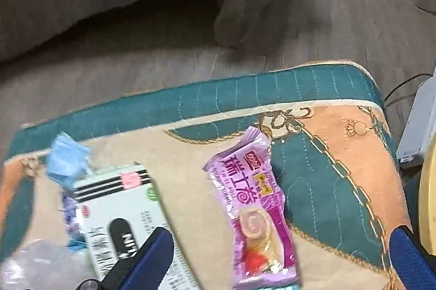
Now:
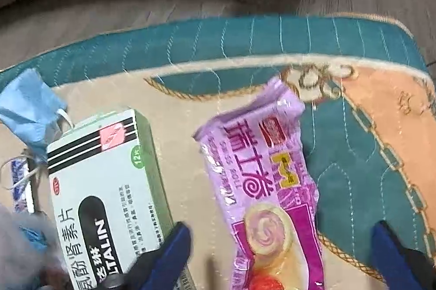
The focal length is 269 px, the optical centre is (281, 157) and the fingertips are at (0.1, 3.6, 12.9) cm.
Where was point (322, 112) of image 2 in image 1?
[288, 143]
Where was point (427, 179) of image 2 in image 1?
[371, 181]
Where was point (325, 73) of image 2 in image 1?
[289, 115]
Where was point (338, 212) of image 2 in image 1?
[303, 210]
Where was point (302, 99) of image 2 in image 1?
[273, 136]
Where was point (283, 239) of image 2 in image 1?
[266, 229]
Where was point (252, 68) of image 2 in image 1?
[238, 118]
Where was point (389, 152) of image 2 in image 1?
[339, 165]
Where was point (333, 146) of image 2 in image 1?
[298, 166]
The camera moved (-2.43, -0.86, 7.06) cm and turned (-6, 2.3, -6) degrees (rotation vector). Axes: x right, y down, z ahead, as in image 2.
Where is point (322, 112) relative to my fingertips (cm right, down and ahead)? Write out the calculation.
In image 1: (288, 143)
Lens distortion: small
Without the rotation = (288, 143) rotated by (6, -2.3, 6) degrees = (280, 115)
Shift in x = 280 − 322 = -42 px
Pixels from centre = 280 − 281 = -1 px
Depth = (focal length × move right − pixels from centre × move ahead) / shift = (269 × (-2.43) − (-1) × 7.06) / (-42) = (-653.67 − (-7.06)) / (-42) = -646.61 / (-42) = 15.4 cm
Right of the camera = (x − centre x) × depth / focal length = (322 − 281) × 15.4 / 269 = 2.3 cm
Down from the camera = (y − centre y) × depth / focal length = (112 − 157) × 15.4 / 269 = -2.6 cm
From the fingertips = (right, down, depth) − fingertips = (2.3, -2.6, 15.4) − (0.1, 3.6, 12.9) = (2.2, -6.2, 2.5) cm
Is that point where the fingertips would close? no
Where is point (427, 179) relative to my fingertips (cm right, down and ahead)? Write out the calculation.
In image 1: (371, 181)
Lens distortion: too large to triangulate
Depth by eye ≈ 14.3 cm
Right of the camera ≈ 8.7 cm
Down from the camera ≈ 1.3 cm
From the fingertips = (right, down, depth) − fingertips = (8.7, 1.3, 14.3) − (0.1, 3.6, 12.9) = (8.6, -2.3, 1.4) cm
Is that point where the fingertips would close? no
